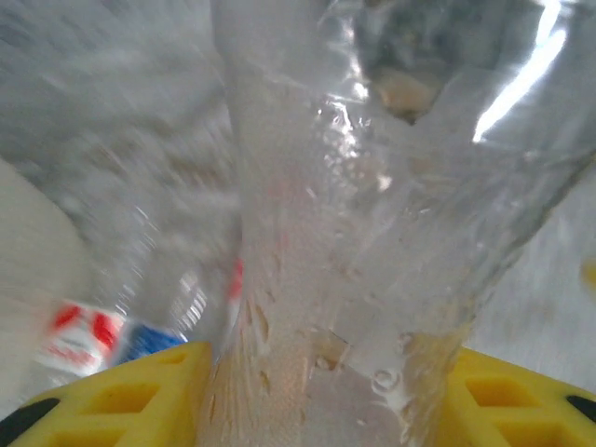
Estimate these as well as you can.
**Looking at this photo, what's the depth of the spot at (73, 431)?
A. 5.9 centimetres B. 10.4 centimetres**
A

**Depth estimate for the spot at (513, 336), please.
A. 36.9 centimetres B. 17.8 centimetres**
A

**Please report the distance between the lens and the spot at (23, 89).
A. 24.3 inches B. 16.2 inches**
B

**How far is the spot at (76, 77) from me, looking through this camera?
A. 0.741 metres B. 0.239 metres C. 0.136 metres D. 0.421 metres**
D

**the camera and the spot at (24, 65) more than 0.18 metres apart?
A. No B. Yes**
B

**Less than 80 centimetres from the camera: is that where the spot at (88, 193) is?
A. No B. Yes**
B

